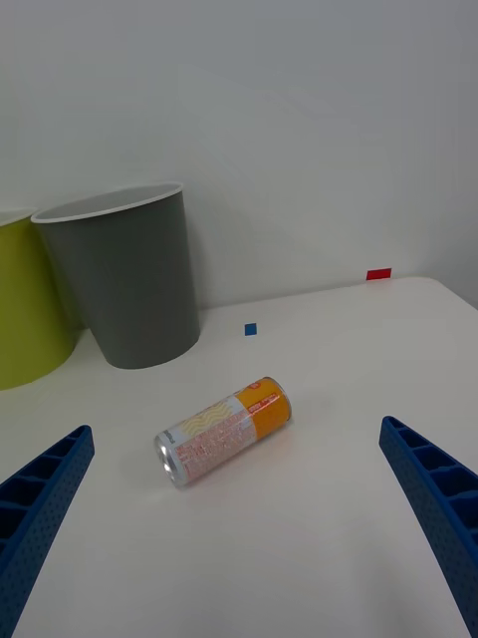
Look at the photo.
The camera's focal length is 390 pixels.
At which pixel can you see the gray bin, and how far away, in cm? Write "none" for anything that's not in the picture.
(125, 280), 49.9 cm
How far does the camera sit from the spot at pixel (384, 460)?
Roughly 35.9 cm.
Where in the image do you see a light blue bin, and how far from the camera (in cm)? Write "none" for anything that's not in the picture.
none
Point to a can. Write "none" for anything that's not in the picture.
(224, 432)
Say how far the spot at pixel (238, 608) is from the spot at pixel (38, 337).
Roughly 46.2 cm.
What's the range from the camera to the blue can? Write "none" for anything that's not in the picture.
none
